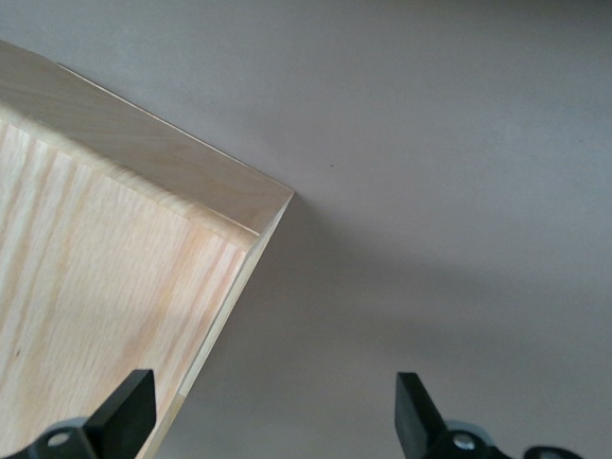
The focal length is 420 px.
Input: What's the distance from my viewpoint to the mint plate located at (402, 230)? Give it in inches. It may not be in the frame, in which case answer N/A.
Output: N/A
